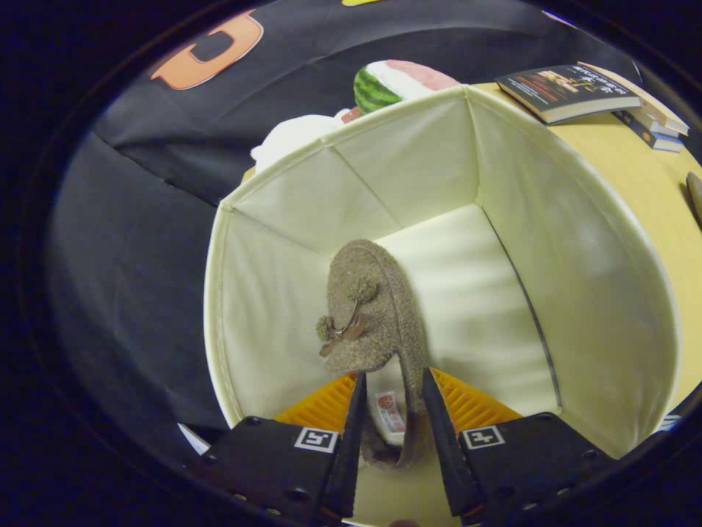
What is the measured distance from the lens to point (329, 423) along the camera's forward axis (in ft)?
0.24

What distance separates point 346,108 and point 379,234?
507 mm

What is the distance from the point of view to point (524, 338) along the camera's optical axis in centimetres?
13.8

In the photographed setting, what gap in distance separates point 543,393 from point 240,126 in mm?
834

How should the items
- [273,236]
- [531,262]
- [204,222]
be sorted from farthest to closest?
[204,222] > [273,236] > [531,262]

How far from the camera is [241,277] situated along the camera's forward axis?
6.31 inches

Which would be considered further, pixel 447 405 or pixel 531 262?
pixel 531 262

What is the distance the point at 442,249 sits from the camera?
20.9cm

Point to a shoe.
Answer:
(371, 307)

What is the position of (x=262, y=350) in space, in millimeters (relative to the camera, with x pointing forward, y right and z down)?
(141, -63, 66)

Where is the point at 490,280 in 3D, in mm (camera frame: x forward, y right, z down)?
(173, 116, 17)

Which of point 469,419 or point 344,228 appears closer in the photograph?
point 469,419

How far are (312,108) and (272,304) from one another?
0.59 meters

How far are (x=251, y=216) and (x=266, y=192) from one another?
3.2 centimetres

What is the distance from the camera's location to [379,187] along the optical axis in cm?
18.1

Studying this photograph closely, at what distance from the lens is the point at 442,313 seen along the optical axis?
0.601 ft

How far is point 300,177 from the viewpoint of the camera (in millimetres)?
159

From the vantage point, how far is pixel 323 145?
5.35 inches
